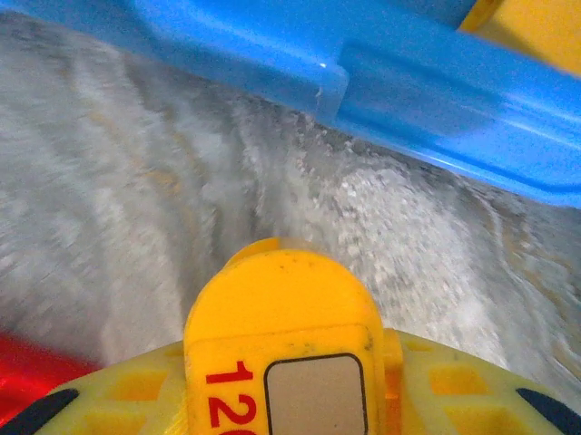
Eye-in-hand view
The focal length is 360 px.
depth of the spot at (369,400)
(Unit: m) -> About 0.064 m from the camera.
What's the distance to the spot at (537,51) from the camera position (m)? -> The camera is 0.087 m from the spot at (537,51).
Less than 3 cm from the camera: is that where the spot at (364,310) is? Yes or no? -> No.
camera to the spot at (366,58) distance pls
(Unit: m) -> Close to 0.064 m.
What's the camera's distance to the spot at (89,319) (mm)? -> Around 112 mm.
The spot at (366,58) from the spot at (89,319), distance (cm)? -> They're about 11.1 cm apart.
